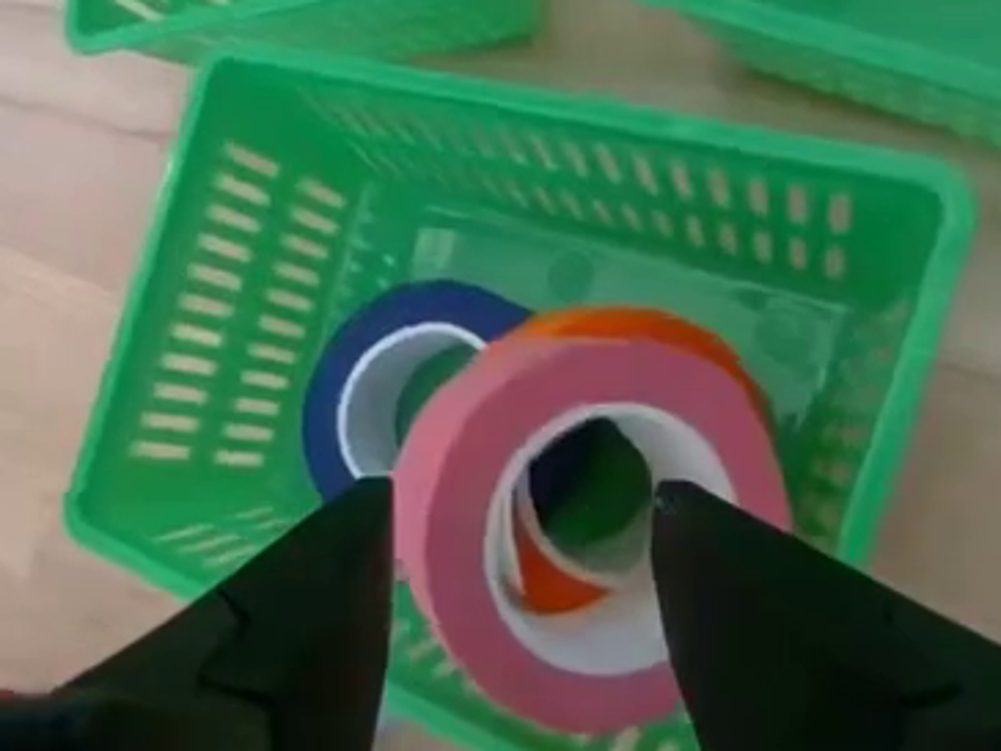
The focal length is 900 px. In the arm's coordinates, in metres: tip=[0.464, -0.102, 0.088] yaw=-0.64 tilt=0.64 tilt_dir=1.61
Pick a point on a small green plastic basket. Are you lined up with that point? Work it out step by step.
Small green plastic basket: pixel (235, 235)
Where the gripper would land if it went straight down: (686, 507)
Gap right in the picture ≈ -0.093 m
Gap up in the picture ≈ 0.061 m
Picture right, in the arm's axes = (cos(yaw), sin(yaw)) = (cos(-0.64), sin(-0.64)) = (0.802, -0.597)
Picture up, in the arm's axes = (-sin(yaw), cos(yaw)) = (0.597, 0.802)
Move = gap right × picture right + gap up × picture up = -0.093 × (0.802, -0.597) + 0.061 × (0.597, 0.802) = (-0.038, 0.104) m
Goal = tip + move = (0.464, -0.102) + (-0.038, 0.104) = (0.426, 0.002) m
Length of the move = √((-0.038)² + 0.104²) = 0.111 m
Lined up (within 0.02 m)? 0.111 ≥ 0.02, so no
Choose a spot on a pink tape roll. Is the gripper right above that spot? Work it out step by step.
Pink tape roll: pixel (589, 529)
Where the gripper would land if it went straight down: (686, 507)
Gap right in the picture ≈ -0.019 m
Gap up in the picture ≈ -0.006 m
Picture right, in the arm's axes = (cos(yaw), sin(yaw)) = (cos(-0.64), sin(-0.64)) = (0.802, -0.597)
Picture up, in the arm's axes = (-sin(yaw), cos(yaw)) = (0.597, 0.802)
Move = gap right × picture right + gap up × picture up = -0.019 × (0.802, -0.597) + (-0.006) × (0.597, 0.802) = (-0.019, 0.007) m
Goal = tip + move = (0.464, -0.102) + (-0.019, 0.007) = (0.445, -0.095) m
Length of the move = √((-0.019)² + 0.007²) = 0.02025 m
Lined up (within 0.02 m)? 0.02025 ≥ 0.02, so no
